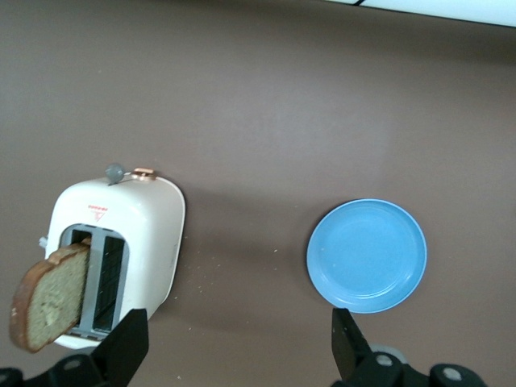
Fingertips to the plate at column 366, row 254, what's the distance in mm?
420 mm

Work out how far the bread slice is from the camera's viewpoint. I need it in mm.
336 mm

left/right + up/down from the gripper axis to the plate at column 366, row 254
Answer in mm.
right by 192 mm; down by 69 mm

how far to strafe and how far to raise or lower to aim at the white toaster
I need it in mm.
left by 145 mm; up by 19 mm

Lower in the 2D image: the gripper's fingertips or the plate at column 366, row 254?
the gripper's fingertips

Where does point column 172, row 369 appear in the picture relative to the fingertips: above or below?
below

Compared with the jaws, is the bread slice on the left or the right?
left

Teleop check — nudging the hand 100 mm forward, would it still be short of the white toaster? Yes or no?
yes

